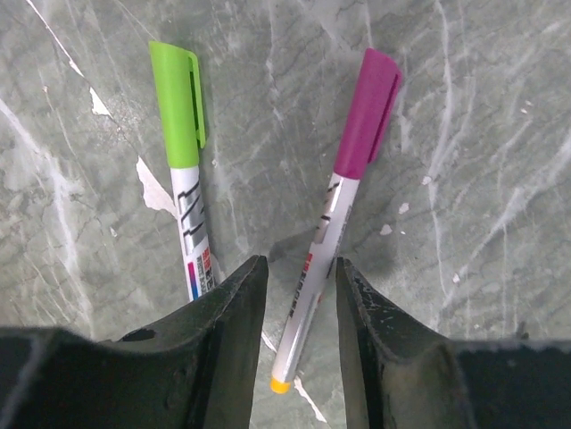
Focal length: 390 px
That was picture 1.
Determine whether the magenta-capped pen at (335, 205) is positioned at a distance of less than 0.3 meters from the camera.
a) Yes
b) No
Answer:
a
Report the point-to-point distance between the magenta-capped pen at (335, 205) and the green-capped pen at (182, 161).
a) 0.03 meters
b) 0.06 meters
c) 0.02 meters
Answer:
b
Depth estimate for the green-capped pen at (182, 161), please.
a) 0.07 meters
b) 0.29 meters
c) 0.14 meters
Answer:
c
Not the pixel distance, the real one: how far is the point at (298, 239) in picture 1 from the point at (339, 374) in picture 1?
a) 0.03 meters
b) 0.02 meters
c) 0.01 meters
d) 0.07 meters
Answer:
d
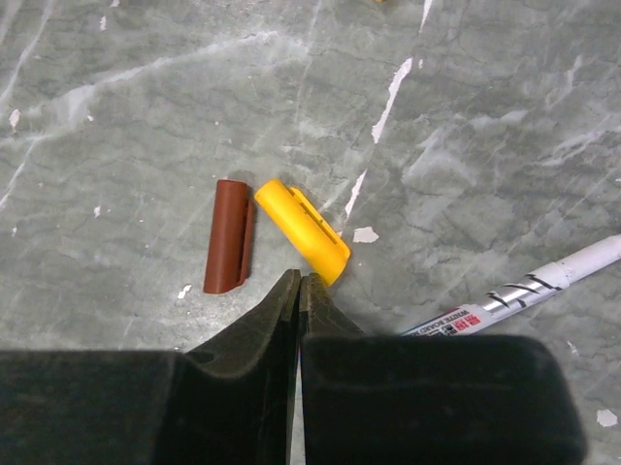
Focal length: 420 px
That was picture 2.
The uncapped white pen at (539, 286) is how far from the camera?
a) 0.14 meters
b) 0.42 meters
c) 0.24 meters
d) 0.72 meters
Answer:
a
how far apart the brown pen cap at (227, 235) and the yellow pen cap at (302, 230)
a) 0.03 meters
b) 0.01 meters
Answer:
a
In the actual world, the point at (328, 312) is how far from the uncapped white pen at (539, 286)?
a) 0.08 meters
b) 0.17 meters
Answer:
a
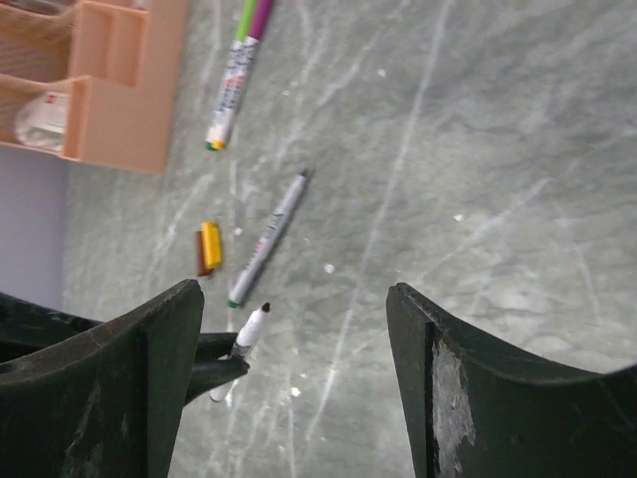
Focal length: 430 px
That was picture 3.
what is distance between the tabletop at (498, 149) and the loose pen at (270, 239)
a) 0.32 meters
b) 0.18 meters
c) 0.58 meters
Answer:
b
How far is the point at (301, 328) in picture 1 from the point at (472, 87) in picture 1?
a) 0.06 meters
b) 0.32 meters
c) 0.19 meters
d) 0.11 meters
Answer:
d
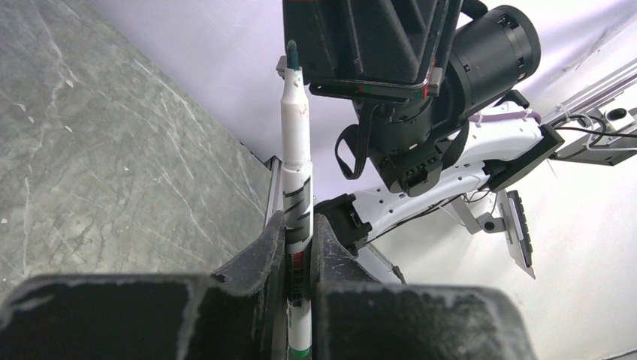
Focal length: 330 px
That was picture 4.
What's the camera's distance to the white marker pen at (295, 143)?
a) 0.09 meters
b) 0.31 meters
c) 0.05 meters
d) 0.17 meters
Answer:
a
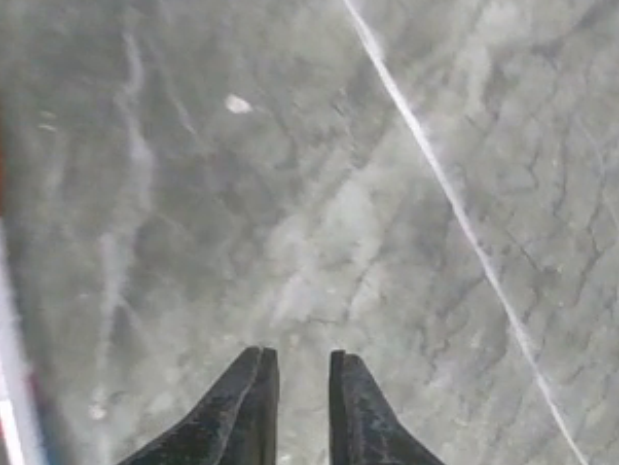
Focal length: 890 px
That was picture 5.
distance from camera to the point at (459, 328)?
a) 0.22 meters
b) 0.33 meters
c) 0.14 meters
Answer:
a
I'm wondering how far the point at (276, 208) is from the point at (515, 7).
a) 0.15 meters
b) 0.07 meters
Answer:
b
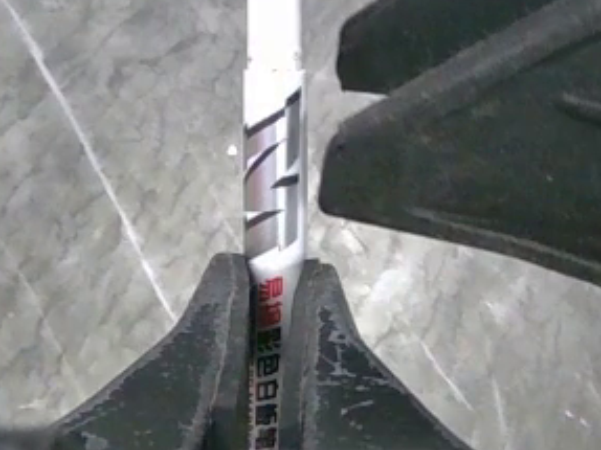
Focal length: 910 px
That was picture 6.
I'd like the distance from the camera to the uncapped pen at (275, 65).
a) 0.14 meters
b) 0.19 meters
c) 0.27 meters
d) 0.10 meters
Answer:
a
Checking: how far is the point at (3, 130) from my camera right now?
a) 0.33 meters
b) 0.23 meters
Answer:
a
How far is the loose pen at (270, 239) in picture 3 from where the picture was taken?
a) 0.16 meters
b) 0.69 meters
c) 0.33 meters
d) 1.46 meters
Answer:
c
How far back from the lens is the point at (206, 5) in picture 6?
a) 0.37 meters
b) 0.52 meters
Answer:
a
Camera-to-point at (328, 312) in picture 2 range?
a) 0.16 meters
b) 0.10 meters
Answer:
b
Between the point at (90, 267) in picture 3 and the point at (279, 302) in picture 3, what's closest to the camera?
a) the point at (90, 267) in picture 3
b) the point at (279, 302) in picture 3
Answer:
b
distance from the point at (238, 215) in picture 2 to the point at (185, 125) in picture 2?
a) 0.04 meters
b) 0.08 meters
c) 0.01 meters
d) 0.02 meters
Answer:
a
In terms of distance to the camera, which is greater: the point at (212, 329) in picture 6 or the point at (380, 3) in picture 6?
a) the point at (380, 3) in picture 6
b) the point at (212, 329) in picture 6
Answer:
a
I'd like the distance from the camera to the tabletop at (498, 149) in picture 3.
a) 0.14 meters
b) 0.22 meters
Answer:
b
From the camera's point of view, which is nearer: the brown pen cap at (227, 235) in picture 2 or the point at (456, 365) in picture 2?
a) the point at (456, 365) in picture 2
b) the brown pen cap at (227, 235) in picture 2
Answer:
a
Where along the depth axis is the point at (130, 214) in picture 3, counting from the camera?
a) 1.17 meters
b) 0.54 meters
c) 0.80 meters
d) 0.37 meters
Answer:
b
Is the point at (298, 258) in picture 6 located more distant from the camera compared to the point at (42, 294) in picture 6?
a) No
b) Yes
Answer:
a
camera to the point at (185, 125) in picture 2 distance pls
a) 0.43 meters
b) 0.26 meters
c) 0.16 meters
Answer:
c
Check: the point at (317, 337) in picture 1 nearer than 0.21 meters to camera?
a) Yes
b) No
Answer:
a
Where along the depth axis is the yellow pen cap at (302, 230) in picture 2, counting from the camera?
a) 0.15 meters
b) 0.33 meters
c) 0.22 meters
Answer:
a
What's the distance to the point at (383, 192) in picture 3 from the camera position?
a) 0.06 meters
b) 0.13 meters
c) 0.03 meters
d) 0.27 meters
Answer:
d
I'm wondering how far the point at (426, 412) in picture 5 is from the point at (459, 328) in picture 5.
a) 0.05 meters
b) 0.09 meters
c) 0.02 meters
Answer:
c
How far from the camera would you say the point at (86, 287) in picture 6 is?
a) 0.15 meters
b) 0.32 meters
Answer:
b
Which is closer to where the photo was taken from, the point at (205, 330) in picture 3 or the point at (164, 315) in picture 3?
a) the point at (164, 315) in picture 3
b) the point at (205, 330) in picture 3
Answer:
a
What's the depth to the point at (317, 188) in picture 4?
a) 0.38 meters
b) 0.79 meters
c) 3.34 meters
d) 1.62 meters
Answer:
b
